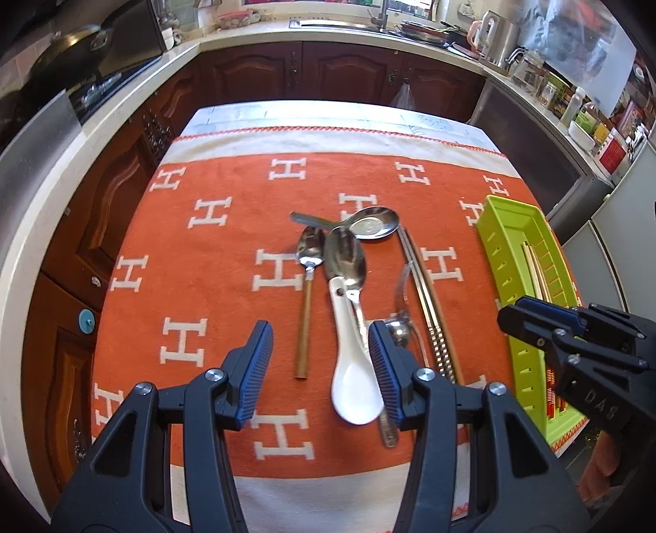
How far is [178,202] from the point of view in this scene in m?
0.278

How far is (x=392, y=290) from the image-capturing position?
238mm

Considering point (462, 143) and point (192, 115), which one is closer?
point (462, 143)

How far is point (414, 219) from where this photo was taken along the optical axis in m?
0.287

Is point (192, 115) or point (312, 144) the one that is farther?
point (192, 115)

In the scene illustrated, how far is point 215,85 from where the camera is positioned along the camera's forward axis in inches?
27.47

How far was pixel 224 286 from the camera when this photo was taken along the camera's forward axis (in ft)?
0.745

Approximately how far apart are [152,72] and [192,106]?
10.52 inches

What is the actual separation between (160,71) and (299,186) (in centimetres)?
49.1

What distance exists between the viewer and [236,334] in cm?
20.5

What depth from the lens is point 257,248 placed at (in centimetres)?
25.2

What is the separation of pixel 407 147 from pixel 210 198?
31.1 centimetres

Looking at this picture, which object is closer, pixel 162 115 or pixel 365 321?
pixel 365 321

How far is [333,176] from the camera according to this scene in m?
0.315

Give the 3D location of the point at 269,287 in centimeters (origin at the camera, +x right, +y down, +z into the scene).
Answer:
(-4.7, 2.7, 23.1)

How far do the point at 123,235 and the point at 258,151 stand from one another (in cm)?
30.8

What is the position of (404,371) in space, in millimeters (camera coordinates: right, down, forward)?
(29, 40, 78)

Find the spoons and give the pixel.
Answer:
(355, 386)
